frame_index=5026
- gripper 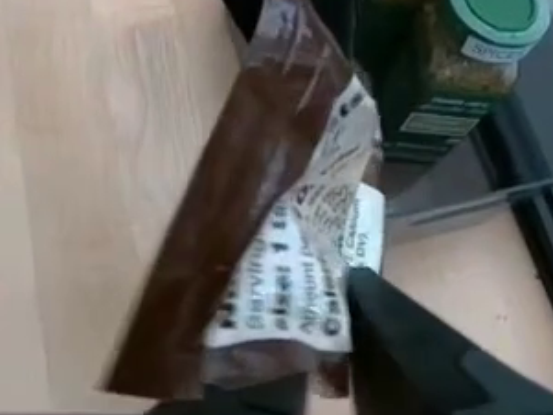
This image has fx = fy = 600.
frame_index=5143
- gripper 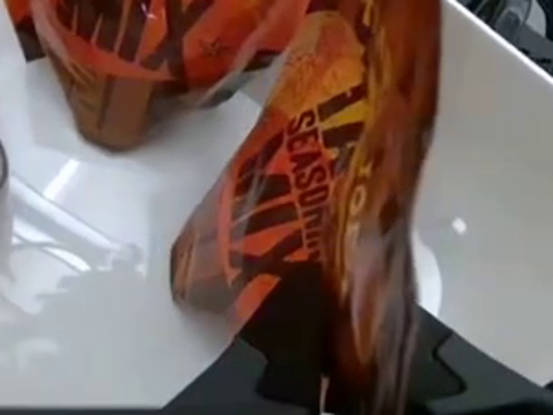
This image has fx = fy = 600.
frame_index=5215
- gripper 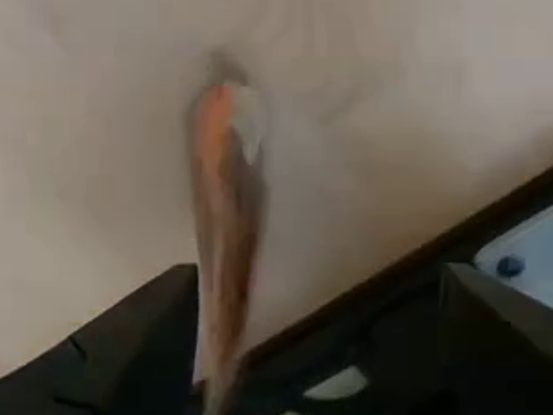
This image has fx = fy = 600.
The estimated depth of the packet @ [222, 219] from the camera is 227 mm.
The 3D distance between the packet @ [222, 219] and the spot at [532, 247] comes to 113 mm.
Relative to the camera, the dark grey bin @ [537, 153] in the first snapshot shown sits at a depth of 307 mm.
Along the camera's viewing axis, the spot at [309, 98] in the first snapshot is 85 mm out.
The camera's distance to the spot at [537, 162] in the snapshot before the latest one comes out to 134 mm.
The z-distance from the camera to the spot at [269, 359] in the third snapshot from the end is 70 mm.
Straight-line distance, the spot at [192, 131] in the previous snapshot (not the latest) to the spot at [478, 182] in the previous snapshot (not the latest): 82 mm.
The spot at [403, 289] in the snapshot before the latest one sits 69 mm from the camera.
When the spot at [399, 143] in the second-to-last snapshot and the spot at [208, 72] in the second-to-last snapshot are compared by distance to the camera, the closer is the spot at [399, 143] in the second-to-last snapshot.
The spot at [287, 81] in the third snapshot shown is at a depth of 208 mm.
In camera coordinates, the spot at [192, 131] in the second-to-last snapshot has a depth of 175 mm.
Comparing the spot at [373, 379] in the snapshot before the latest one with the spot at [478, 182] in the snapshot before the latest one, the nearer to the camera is the spot at [373, 379] in the snapshot before the latest one.
